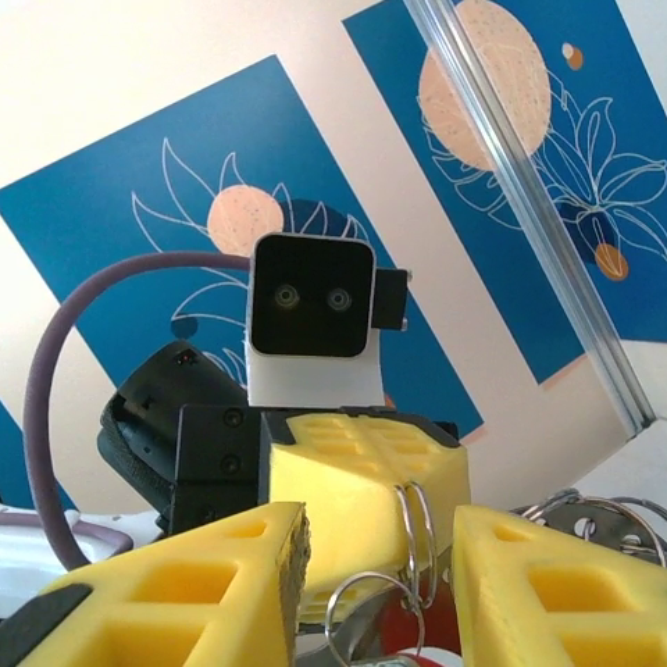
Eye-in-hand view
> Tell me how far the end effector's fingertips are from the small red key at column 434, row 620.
6.0 centimeters.
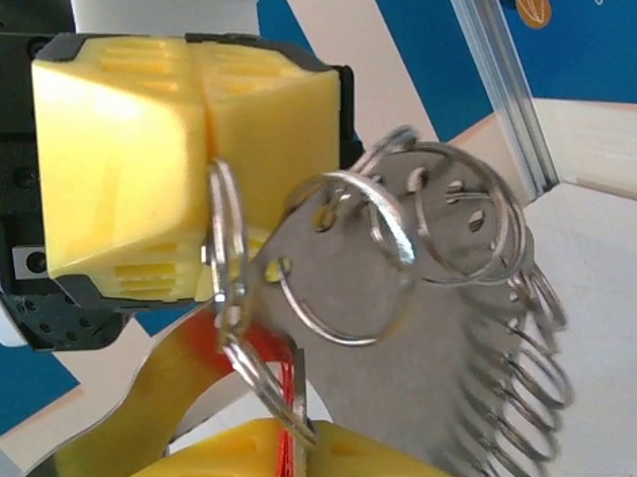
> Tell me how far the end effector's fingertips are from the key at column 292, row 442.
1.7 centimeters.
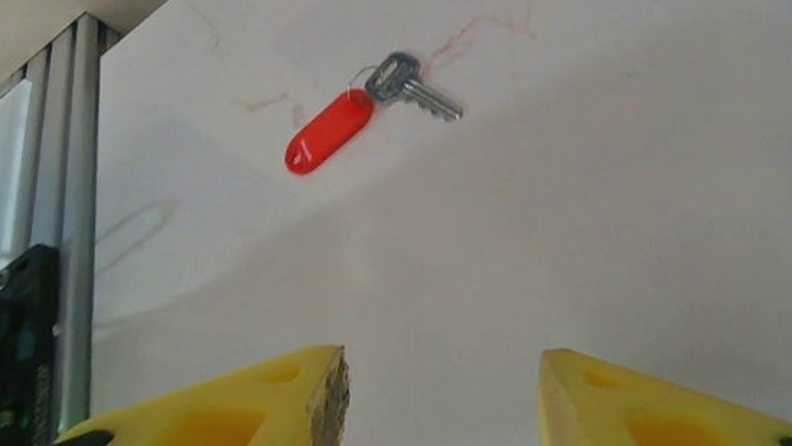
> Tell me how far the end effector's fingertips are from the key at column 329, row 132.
16.5 centimeters.
